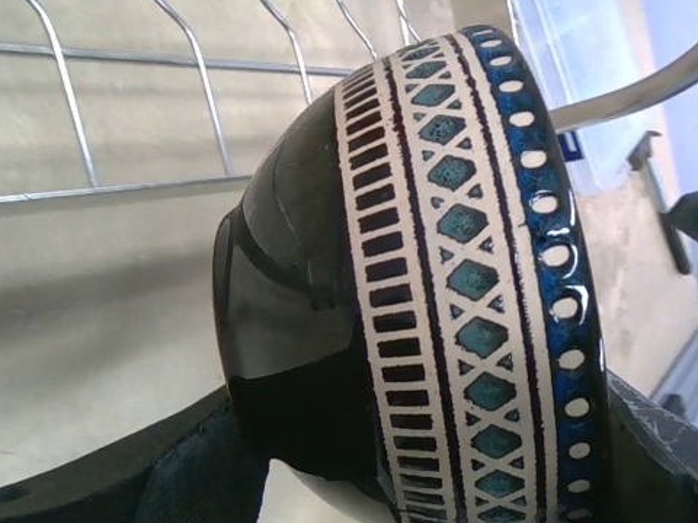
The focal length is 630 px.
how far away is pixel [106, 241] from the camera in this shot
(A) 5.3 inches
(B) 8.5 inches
B
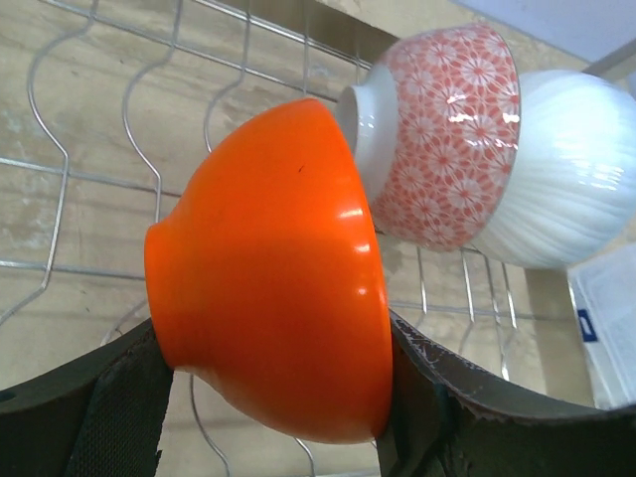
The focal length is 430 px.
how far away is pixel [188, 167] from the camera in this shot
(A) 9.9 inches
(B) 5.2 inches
A
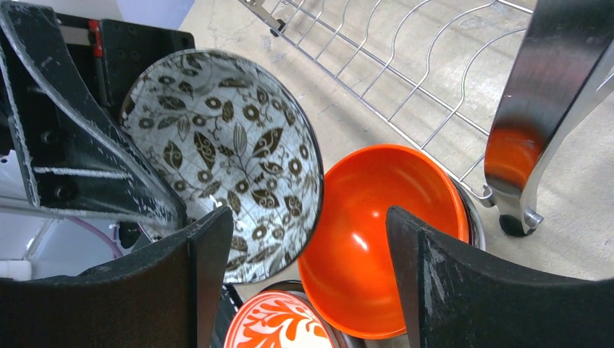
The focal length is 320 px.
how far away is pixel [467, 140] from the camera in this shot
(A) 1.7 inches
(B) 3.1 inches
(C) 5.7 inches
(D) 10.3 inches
D
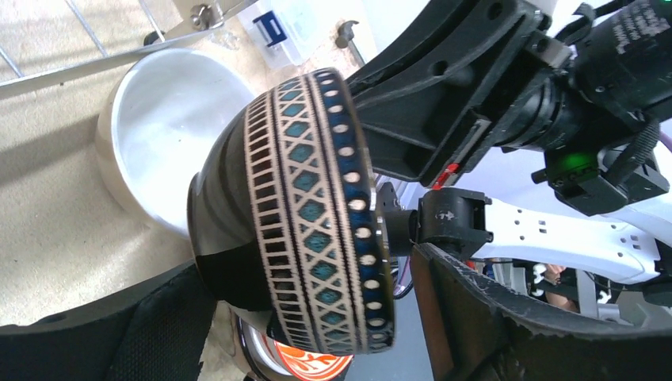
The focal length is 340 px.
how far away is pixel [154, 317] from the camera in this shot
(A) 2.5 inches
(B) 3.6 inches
B
